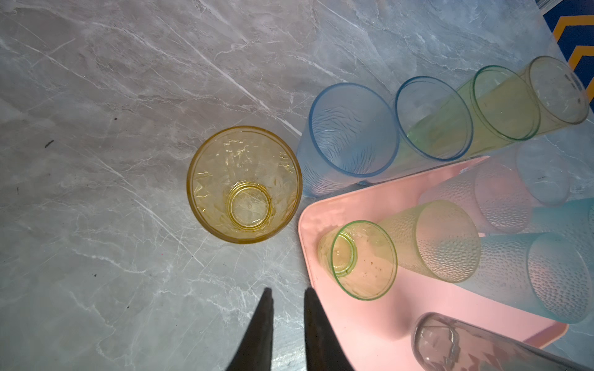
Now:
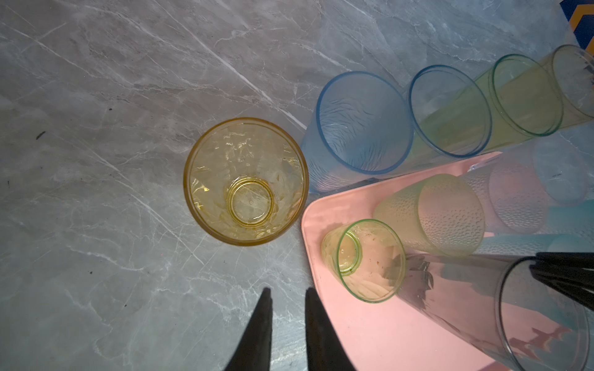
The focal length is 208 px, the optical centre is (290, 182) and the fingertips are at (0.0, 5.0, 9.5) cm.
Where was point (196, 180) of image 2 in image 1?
[199, 185]
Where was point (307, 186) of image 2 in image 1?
[301, 189]
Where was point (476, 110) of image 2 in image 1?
[459, 117]
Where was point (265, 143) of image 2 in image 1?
[262, 149]
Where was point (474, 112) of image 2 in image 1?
[457, 119]
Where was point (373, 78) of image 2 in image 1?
[361, 88]
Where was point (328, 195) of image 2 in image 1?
[324, 199]
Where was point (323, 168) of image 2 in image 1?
[317, 172]
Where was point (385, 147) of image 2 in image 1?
[375, 152]
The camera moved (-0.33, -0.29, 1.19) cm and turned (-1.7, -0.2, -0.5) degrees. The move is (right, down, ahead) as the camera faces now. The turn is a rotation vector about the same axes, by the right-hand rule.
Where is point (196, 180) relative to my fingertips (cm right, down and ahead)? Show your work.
Same point in image 1: (199, 185)
Lens distortion: small
With the camera's turn undone = (199, 185) rotated by (1.7, 0.2, 0.5) degrees = (200, 178)
Disparity in x = 200 − 196 = 4 px, too small to triangulate
Depth by eye ≈ 14.1 cm
Right of the camera = (x − centre x) × depth / focal length = (196 − 290) × 14.1 / 208 = -6.4 cm
Down from the camera = (y − centre y) × depth / focal length = (180 − 182) × 14.1 / 208 = -0.1 cm
Offset = (right, down, depth) − fingertips = (-6.4, -0.1, 14.1) − (0.0, 5.0, 9.5) = (-6.4, -5.1, 4.6) cm
Between the fingers? no
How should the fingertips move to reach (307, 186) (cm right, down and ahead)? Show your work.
Same point in image 1: (301, 189)
Lens distortion: small
With the camera's turn undone = (301, 189) rotated by (1.7, 0.2, 0.5) degrees = (302, 183)
Disparity in x = 302 − 307 = -5 px, too small to triangulate
Depth by eye ≈ 14.6 cm
Right of the camera = (x − centre x) × depth / focal length = (307 − 290) × 14.6 / 208 = 1.2 cm
Down from the camera = (y − centre y) × depth / focal length = (186 − 182) × 14.6 / 208 = 0.3 cm
Offset = (right, down, depth) − fingertips = (1.2, 0.3, 14.6) − (0.0, 5.0, 9.5) = (1.2, -4.7, 5.1) cm
Between the fingers? no
